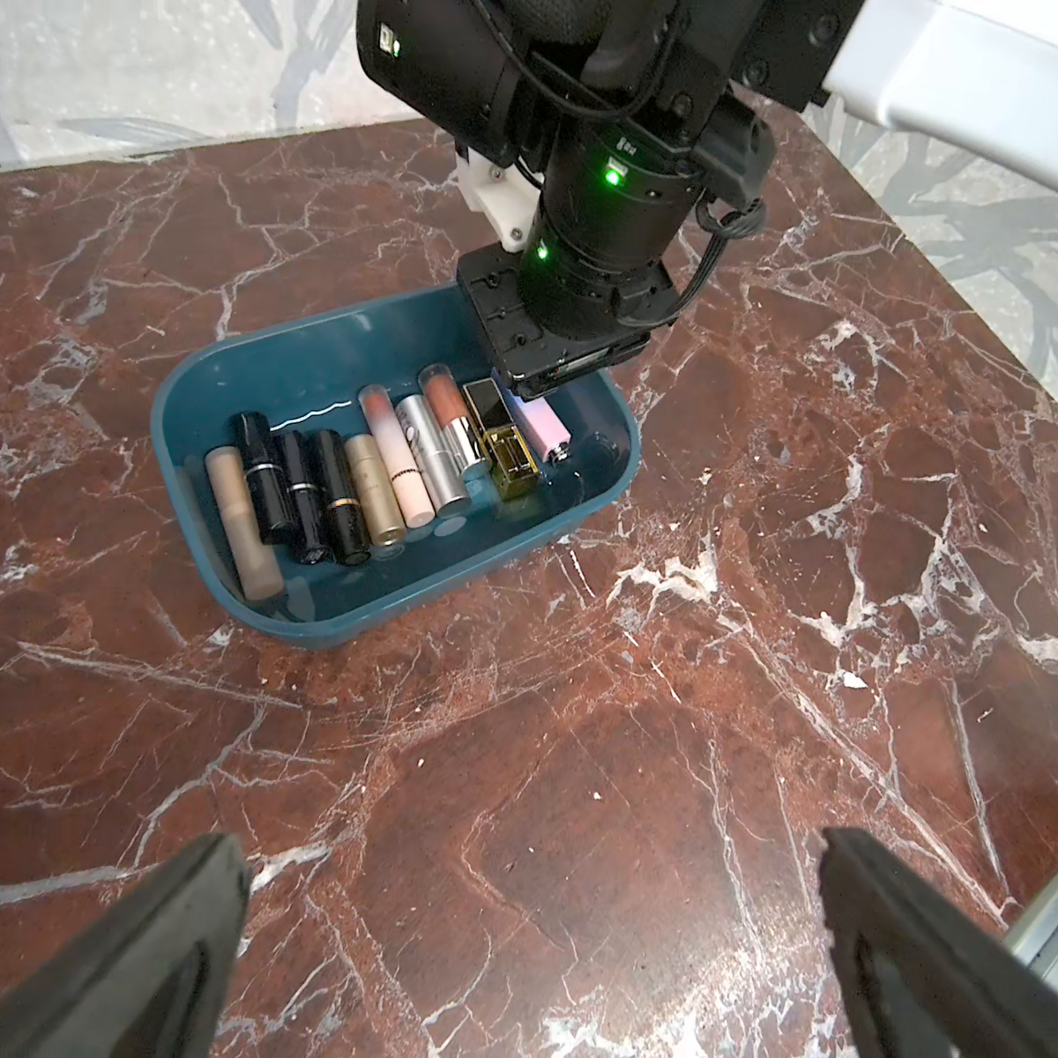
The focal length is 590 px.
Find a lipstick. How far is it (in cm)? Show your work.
Location: (376, 402)
Opposite edges: (370, 386), (423, 525)
Span in the image = √((423 − 370)² + (525 − 386)²) = 149 px
Actual span ≈ 9.6 cm
Distance = focal length × actual span ÷ span in the image = 590 × 9.6 ÷ 149 = 38.0 cm
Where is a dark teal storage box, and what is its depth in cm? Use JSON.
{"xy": [294, 368], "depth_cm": 35.1}
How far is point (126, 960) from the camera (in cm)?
7.0
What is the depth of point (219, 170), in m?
0.457
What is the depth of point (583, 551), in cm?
39.0
